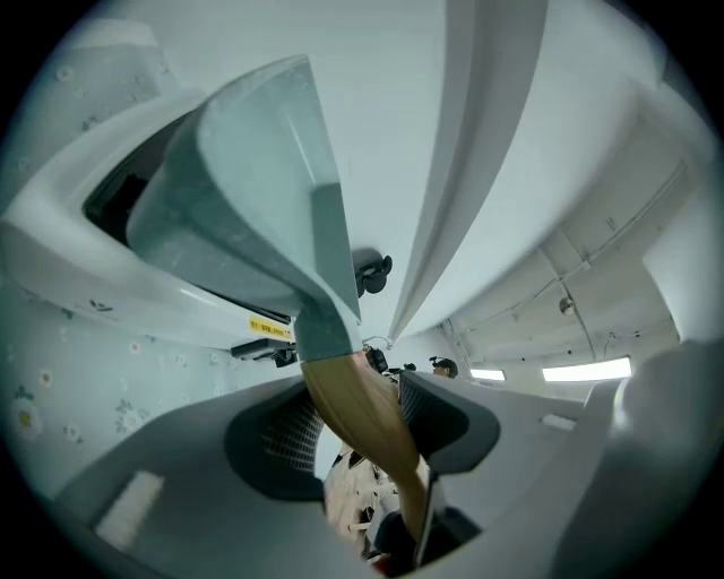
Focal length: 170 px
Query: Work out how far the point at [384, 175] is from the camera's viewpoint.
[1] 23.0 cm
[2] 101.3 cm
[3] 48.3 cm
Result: [3]
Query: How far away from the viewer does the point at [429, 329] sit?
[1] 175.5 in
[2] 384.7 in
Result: [1]
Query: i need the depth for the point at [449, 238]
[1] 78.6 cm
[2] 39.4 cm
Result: [1]
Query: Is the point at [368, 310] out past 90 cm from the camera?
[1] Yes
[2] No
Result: [1]
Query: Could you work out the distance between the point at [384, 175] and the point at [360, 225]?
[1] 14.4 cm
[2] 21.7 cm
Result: [2]
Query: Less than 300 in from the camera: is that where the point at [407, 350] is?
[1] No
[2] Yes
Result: [2]
